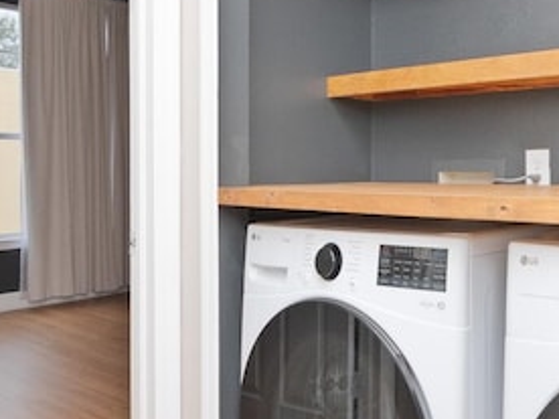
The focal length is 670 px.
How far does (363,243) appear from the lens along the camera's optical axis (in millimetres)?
1285

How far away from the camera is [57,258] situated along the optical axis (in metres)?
5.34

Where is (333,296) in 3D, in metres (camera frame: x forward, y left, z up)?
(1.32, -0.11, -0.17)

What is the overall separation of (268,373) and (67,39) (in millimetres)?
4404

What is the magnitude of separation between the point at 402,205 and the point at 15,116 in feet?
15.5

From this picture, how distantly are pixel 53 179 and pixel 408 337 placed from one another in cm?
450

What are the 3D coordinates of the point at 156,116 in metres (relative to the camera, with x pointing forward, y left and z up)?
(1.61, 0.27, 0.22)

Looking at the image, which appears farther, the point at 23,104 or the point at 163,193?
the point at 23,104

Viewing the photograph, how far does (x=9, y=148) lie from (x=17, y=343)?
5.28ft

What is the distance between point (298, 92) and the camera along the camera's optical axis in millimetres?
1781

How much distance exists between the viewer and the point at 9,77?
530cm

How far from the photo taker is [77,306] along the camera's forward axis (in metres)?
5.39

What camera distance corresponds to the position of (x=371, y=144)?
2030 millimetres

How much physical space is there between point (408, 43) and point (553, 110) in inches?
20.6

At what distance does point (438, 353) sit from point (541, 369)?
19cm

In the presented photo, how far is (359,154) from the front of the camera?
199 cm

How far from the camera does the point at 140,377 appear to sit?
170 centimetres

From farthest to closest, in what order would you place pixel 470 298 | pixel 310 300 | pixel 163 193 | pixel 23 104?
1. pixel 23 104
2. pixel 163 193
3. pixel 310 300
4. pixel 470 298

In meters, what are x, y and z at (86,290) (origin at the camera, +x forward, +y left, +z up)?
(5.53, 1.43, -0.60)

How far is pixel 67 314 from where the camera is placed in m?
5.15

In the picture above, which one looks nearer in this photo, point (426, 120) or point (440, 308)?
point (440, 308)

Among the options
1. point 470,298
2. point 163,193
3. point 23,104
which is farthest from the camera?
point 23,104

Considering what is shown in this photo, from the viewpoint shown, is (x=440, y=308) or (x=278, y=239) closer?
(x=440, y=308)
